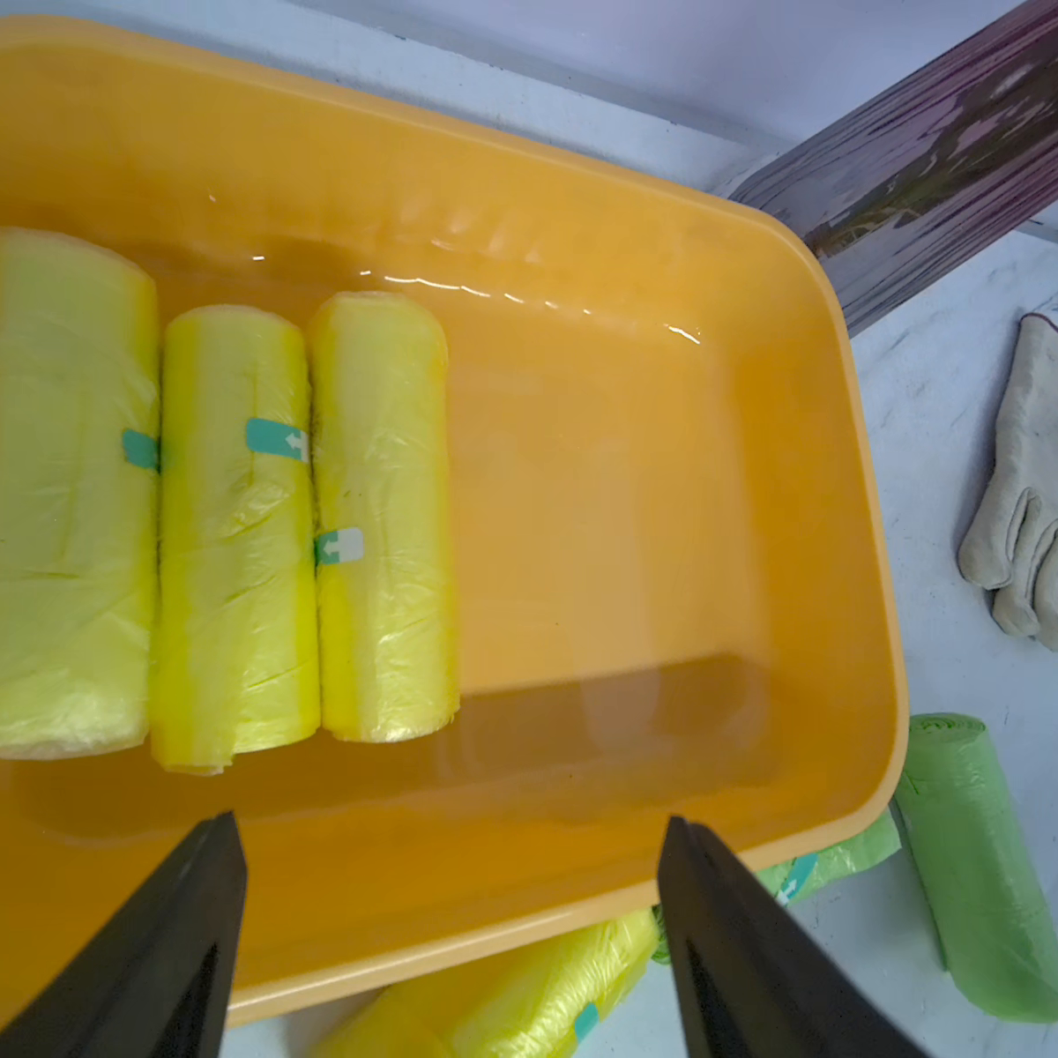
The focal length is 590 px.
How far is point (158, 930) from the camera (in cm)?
7.0
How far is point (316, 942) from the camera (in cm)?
15.4
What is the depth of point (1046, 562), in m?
0.41
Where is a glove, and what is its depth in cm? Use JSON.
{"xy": [1038, 541], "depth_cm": 41.1}
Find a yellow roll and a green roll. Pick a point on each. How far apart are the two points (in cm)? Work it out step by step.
Yellow roll: pixel (33, 685), depth ≈ 14.8 cm
Green roll: pixel (985, 894), depth ≈ 29.9 cm
Offset across the image ≈ 39.3 cm
Depth offset = 29.9 − 14.8 = 15.1 cm
Straight-line distance = √(offset across the image² + depth offset²) = √(39.3² + 15.1²) = 42.1 cm
